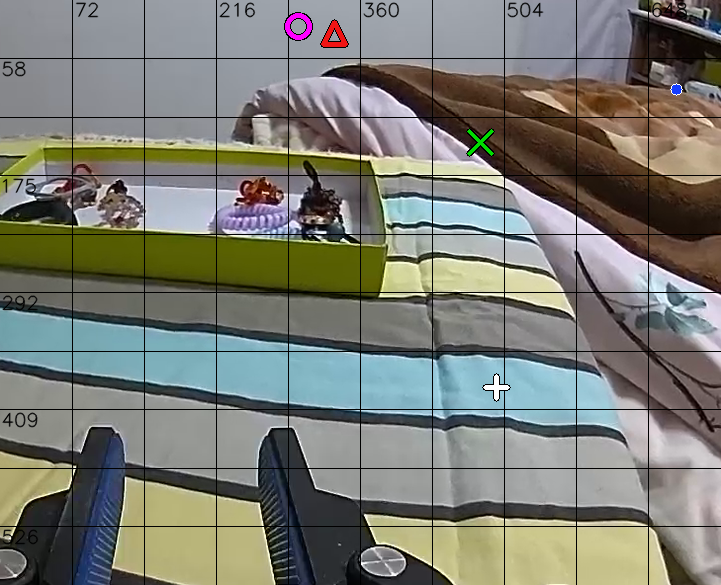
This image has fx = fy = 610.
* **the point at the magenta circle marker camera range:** 1.48m
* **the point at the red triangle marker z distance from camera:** 1.54m
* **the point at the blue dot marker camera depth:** 2.09m
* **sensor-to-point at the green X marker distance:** 0.74m
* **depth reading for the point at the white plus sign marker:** 0.30m
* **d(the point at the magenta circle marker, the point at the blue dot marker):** 1.56m
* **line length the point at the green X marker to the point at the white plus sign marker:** 0.51m
